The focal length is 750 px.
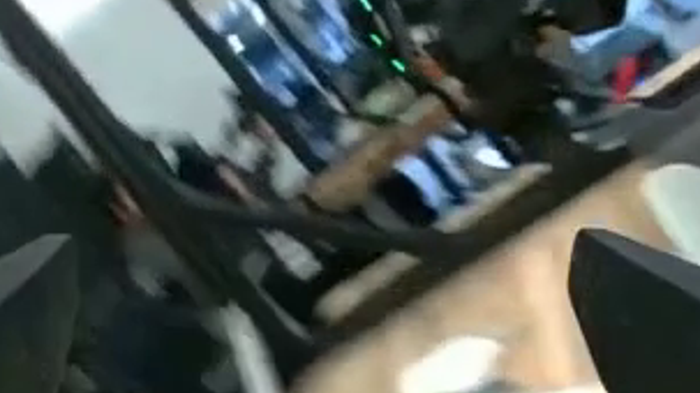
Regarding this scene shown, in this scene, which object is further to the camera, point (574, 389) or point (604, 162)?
point (604, 162)

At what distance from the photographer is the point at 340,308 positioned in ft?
2.884

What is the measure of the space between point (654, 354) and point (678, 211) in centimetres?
40.4

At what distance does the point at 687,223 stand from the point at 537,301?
0.184 metres

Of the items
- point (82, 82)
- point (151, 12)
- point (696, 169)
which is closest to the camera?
point (696, 169)

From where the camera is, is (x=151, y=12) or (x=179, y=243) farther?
(x=151, y=12)

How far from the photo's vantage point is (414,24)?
595mm

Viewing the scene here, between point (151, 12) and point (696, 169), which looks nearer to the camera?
point (696, 169)

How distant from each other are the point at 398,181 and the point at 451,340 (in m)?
1.276

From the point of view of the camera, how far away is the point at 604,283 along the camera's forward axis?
0.105 metres

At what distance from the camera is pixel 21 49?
752 millimetres

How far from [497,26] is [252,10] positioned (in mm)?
3165

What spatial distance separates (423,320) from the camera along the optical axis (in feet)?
2.462

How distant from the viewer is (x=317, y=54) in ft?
11.160

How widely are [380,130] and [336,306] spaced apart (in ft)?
3.393

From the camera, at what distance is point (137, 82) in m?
3.291

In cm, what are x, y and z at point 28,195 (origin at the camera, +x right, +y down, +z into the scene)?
(-144.8, -0.3, 326.8)

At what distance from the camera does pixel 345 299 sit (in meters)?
0.905

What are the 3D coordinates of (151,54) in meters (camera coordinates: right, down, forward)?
(-0.890, -0.633, 3.264)

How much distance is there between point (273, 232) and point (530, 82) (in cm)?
29.6

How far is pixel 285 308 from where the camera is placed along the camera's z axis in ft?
2.807

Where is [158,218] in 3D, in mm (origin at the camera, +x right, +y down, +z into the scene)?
(-206, 23, 793)

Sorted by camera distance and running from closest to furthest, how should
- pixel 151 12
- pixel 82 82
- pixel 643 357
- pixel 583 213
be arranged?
pixel 643 357, pixel 583 213, pixel 82 82, pixel 151 12
